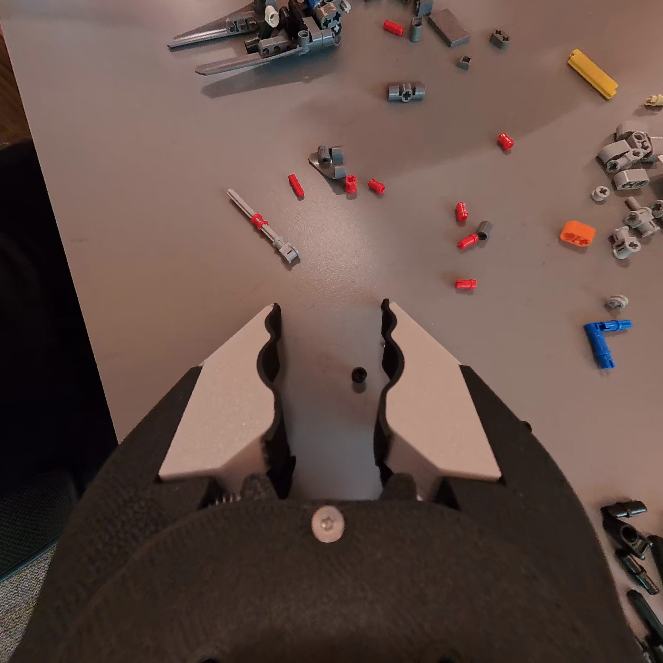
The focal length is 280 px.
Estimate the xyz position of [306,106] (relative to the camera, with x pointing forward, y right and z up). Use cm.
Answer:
(19.3, -1.7, 15.6)

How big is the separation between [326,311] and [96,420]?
0.944 feet

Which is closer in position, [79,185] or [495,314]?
[495,314]

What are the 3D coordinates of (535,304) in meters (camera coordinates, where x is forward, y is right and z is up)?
(0.152, 0.111, 0.015)

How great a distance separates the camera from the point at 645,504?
12.6cm

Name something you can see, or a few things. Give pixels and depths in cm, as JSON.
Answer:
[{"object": "red bush", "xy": [257, 220], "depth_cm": 16.4}, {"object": "partly built grey model", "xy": [279, 32], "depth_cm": 20.1}, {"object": "grey table", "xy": [143, 179], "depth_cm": 18.3}]

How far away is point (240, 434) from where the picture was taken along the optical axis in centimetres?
6.9

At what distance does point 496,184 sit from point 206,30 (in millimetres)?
244

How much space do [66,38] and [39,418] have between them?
309 mm

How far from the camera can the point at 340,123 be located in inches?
7.40

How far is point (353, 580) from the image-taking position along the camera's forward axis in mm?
43

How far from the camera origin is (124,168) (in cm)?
18.6

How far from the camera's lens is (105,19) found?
0.222m

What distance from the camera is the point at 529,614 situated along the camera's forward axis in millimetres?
40

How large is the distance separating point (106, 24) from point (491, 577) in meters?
0.391

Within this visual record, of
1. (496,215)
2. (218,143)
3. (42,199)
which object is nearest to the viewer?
(496,215)

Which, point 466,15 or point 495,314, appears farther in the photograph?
point 466,15

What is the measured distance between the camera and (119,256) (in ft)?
0.557
